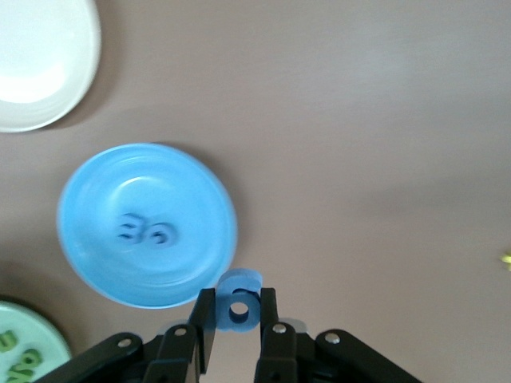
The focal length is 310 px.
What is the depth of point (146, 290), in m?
0.38
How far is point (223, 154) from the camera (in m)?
0.35
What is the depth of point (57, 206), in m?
0.37
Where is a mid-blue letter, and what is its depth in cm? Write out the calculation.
Pixel: (239, 285)
Endpoints: (238, 269), (238, 332)
Size in pixels = 332 - 269 = 63 px
True size: about 3.1 cm
Distance = focal length * true size / size in pixels = 310 * 3.1 / 63 = 15.3 cm
